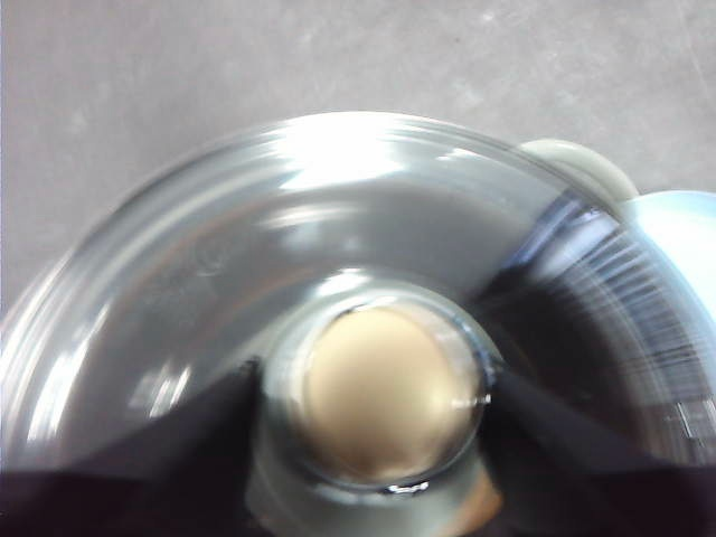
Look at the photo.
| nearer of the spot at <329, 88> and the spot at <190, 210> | the spot at <190, 210> |
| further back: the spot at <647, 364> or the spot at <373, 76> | the spot at <373, 76> |
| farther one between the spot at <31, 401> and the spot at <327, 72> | the spot at <327, 72> |
